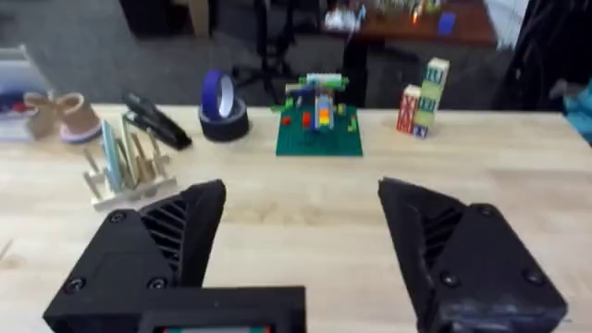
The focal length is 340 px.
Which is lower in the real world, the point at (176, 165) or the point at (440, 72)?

point at (176, 165)

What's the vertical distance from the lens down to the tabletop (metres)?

0.411

